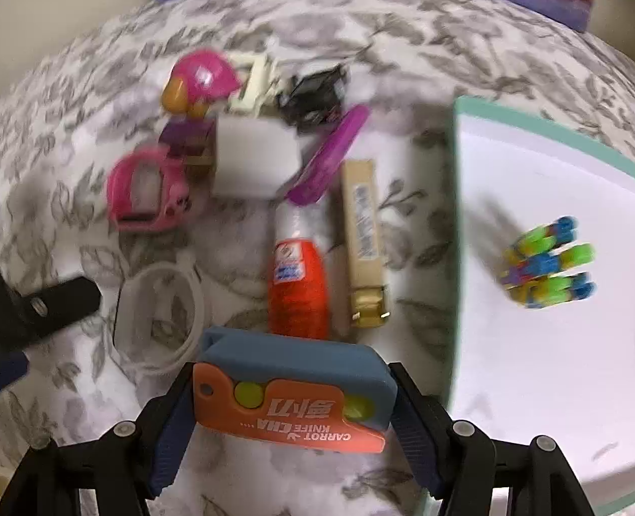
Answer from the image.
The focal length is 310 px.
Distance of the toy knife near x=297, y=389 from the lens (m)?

0.089 meters.

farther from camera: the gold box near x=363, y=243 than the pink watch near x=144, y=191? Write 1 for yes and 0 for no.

0

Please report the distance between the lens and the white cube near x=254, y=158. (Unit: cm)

13.9 centimeters.

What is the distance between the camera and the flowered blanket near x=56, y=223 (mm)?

185 millimeters.

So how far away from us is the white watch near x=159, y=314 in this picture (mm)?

155 millimeters.

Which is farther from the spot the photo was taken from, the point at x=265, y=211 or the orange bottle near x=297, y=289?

The point at x=265, y=211.

